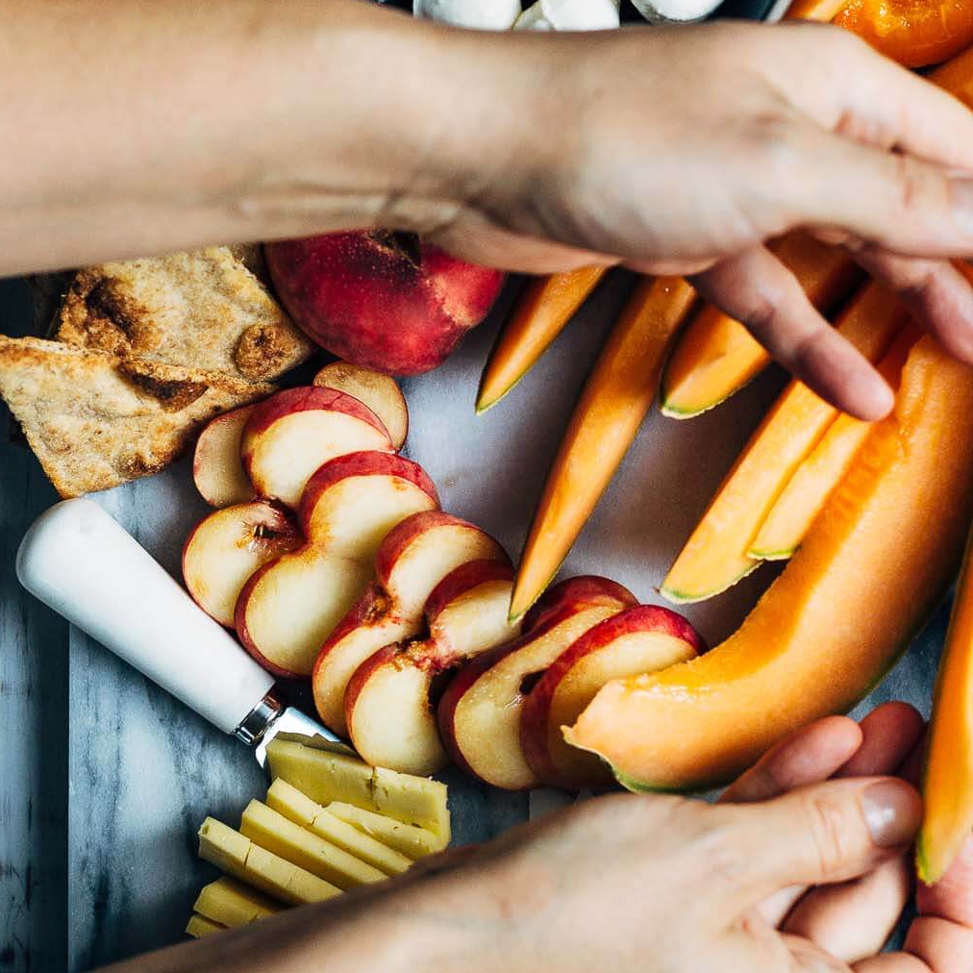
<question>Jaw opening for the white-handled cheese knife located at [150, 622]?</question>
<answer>Approximately 2.5cm.</answer>
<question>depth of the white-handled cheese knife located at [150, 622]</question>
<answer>The camera is 55.5cm from the white-handled cheese knife located at [150, 622].</answer>
